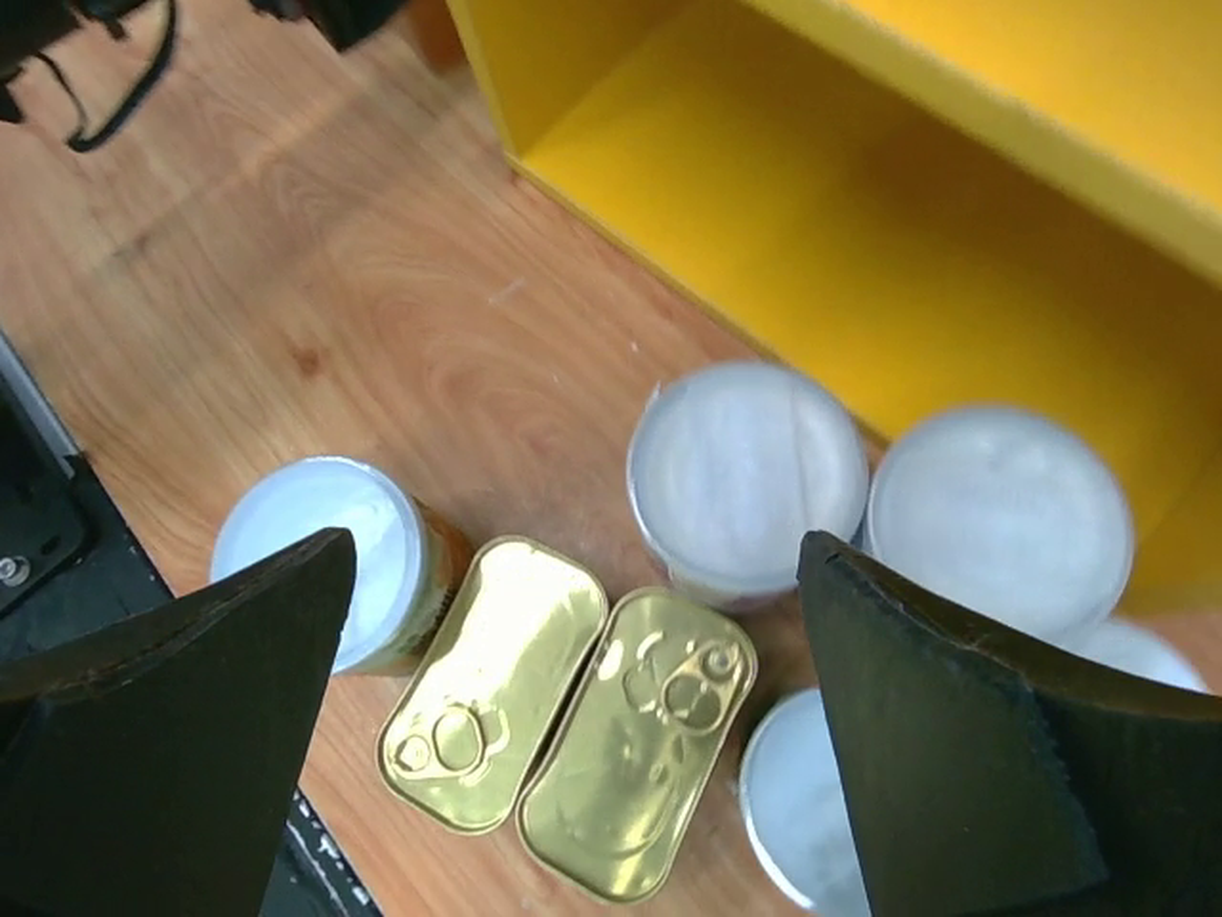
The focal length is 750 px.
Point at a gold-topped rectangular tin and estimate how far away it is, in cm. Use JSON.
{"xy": [464, 734], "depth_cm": 26.2}
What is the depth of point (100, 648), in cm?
8.8
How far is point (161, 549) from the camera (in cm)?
34.9
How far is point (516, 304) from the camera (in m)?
0.364
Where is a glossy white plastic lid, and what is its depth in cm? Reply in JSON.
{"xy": [995, 507], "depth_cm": 19.5}
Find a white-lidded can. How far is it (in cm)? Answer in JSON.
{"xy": [745, 453], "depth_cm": 20.2}
